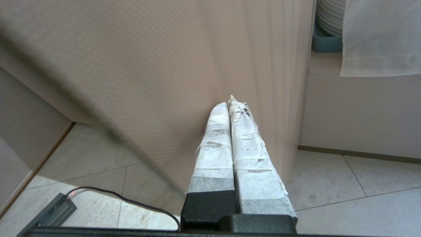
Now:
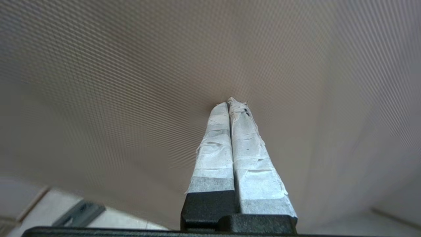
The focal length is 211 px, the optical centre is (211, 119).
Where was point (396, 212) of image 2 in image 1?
[317, 143]
